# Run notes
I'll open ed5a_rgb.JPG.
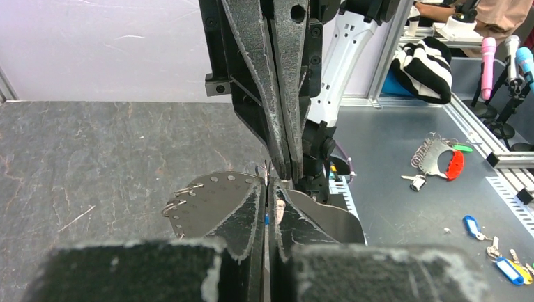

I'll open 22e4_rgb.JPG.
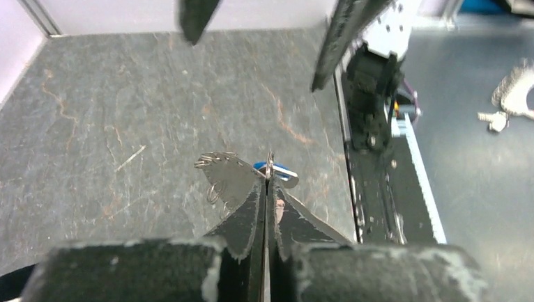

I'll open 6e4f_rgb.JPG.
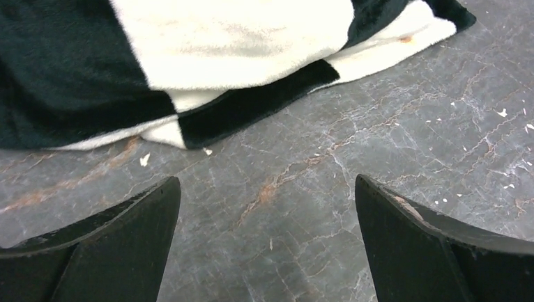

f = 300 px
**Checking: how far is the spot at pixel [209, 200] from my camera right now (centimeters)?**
21.7 centimetres.

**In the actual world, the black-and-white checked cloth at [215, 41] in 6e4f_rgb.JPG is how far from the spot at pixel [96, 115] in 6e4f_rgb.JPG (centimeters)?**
Looks like 9.8 centimetres.

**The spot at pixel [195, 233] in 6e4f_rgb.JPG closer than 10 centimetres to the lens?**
No

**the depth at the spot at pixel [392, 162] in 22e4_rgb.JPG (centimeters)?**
That's 52.2 centimetres.

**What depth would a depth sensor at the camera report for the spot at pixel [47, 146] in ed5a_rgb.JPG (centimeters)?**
67.3 centimetres, roughly.

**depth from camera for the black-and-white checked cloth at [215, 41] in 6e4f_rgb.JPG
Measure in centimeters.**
About 19.1 centimetres.

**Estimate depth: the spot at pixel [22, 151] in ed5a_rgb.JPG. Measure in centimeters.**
65.6 centimetres or so.

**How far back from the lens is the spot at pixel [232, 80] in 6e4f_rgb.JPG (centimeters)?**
About 21.6 centimetres.

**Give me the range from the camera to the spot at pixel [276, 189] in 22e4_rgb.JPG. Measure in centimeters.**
About 12.8 centimetres from the camera.

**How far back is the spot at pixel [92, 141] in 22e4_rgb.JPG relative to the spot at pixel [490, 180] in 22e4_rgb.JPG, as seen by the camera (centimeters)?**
It's 8.2 centimetres deeper.

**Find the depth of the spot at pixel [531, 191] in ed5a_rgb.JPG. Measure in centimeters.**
I'd estimate 62.9 centimetres.

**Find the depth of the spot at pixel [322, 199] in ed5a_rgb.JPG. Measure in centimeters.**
About 61.0 centimetres.

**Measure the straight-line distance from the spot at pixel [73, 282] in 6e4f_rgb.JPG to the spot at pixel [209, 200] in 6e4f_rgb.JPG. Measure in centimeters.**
approx 14.7 centimetres

